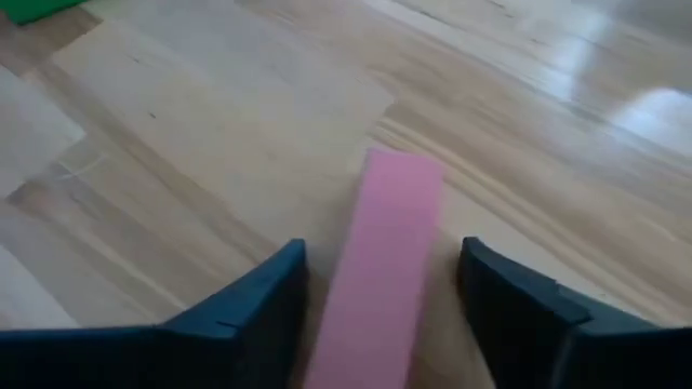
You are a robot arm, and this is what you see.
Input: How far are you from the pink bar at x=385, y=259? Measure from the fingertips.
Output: It's 14 mm.
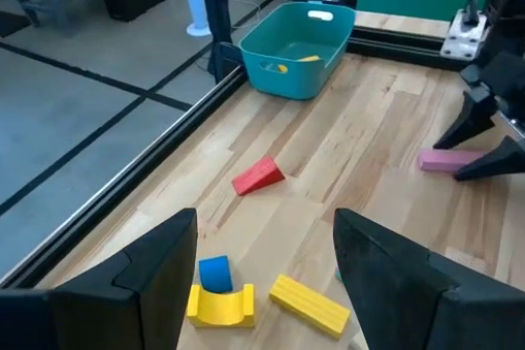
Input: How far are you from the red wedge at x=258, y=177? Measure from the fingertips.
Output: It's 314 mm.
